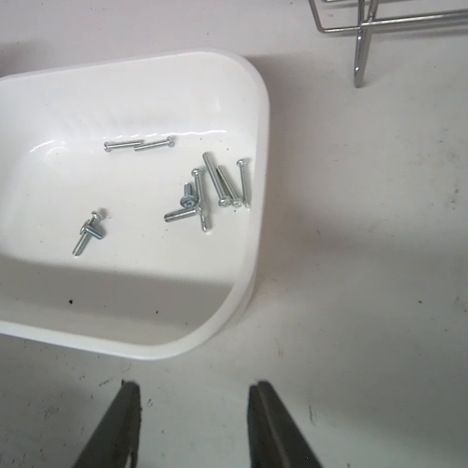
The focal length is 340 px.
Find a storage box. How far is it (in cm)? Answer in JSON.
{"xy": [262, 112], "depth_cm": 17.2}
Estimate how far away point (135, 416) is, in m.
0.089
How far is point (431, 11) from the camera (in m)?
0.239
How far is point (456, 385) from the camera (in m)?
0.160
